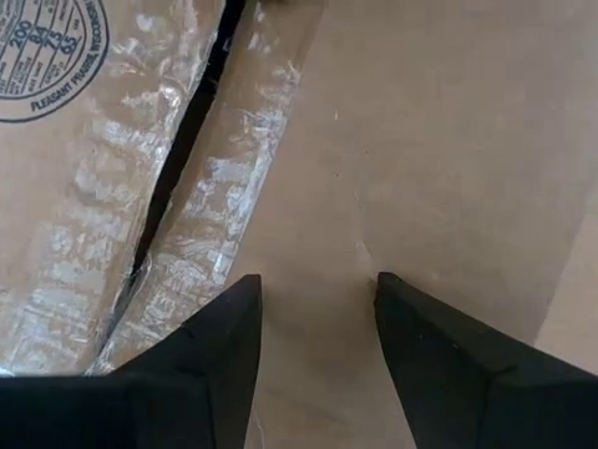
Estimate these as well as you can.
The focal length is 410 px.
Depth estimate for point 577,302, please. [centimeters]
About 11.3 centimeters from the camera.
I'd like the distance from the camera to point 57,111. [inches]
It's 4.5 inches away.
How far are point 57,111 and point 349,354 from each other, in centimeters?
10.9 centimeters
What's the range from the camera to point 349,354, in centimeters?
11.3 centimeters from the camera.
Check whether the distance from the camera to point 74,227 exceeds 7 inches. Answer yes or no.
no
